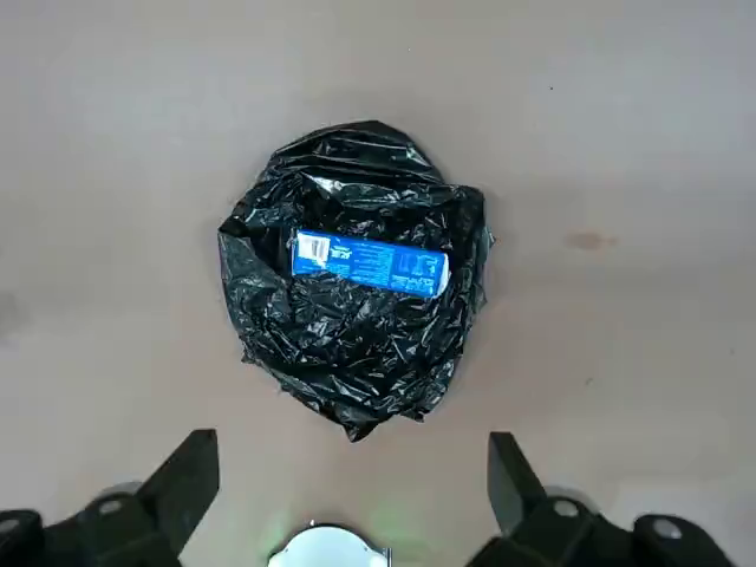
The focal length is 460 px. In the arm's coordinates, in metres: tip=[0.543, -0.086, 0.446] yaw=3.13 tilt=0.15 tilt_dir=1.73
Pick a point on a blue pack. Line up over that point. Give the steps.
Blue pack: at (369, 262)
Where the gripper would land: (369, 243)
Gap right in the image ≈ -0.001 m
Gap up in the image ≈ -0.023 m
Image right, in the arm's axes = (cos(yaw), sin(yaw)) = (cos(3.13), sin(3.13)) = (-1.000, 0.012)
Image up, in the arm's axes = (-sin(yaw), cos(yaw)) = (-0.012, -1.000)
Move = gap right × image right + gap up × image up = -0.001 × (-1.000, 0.012) + (-0.023) × (-0.012, -1.000) = (0.001, 0.023) m
New position = tip + move = (0.543, -0.086) + (0.001, 0.023) = (0.544, -0.063) m
Length of the move = √(0.001² + 0.023²) = 0.023 m
Lined up to begin with (within 0.02 m)? 0.023 ≥ 0.02, so no
